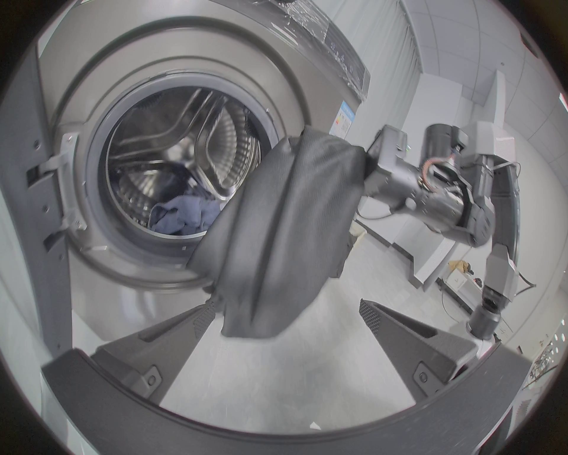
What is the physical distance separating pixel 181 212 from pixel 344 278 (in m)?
1.011

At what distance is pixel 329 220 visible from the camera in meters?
0.156

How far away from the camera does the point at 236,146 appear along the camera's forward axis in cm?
49.6

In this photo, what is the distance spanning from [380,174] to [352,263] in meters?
1.258

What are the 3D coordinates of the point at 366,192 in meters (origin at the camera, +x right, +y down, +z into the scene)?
(0.088, -0.037, 0.150)

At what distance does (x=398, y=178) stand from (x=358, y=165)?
42mm

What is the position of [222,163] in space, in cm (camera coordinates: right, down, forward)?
(-21.8, -22.4, 50.2)

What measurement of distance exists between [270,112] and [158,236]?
1.045 ft

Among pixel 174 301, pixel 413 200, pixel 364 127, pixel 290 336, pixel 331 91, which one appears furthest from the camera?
pixel 364 127

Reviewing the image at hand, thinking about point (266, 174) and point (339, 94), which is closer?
point (266, 174)

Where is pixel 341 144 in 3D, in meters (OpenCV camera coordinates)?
(0.059, -0.085, 0.143)

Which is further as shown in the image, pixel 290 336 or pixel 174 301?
pixel 290 336

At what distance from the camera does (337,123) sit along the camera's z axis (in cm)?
28.3

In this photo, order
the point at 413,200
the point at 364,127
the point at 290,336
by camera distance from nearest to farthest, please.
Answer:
the point at 413,200, the point at 290,336, the point at 364,127

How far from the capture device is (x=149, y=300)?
0.242 meters

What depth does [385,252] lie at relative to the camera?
185.6 cm

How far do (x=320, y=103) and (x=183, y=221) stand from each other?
0.363 m

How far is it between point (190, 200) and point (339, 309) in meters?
0.817

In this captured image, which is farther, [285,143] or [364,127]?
[364,127]

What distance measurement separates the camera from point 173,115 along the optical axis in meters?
0.301

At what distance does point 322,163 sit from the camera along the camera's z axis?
0.467ft

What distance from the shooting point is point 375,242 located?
2.028 meters

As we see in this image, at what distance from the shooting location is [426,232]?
1.807m
